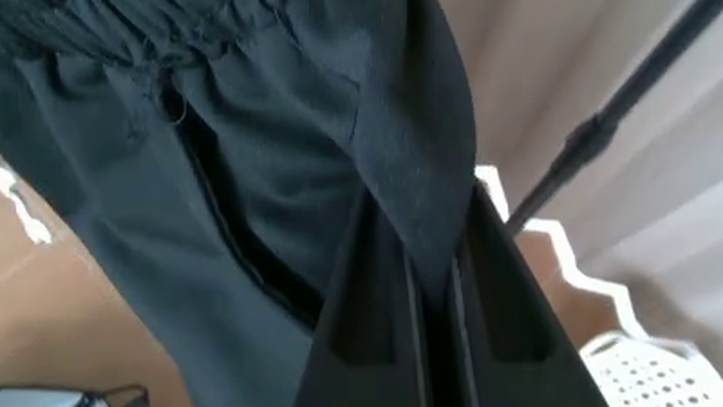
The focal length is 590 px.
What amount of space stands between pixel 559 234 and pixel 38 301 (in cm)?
113.0

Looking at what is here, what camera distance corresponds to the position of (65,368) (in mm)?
1106

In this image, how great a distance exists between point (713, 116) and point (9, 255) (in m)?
1.32

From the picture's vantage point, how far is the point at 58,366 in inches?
43.53

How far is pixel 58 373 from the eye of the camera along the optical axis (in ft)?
3.61

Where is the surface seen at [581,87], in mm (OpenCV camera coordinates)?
(408, -214, 1061)

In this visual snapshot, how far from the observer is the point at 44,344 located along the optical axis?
111.8 cm

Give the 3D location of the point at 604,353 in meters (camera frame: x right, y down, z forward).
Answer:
(0.508, 0.312, 1.192)

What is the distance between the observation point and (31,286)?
1157mm

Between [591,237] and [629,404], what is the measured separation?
397 mm

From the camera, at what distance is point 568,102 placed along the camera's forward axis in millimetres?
1111

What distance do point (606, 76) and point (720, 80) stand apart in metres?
0.18

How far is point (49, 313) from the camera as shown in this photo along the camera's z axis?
1.14 metres

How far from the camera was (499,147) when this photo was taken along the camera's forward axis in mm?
1388

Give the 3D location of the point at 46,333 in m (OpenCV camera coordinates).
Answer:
(-0.606, 0.251, 1.125)

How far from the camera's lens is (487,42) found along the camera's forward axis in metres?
1.20
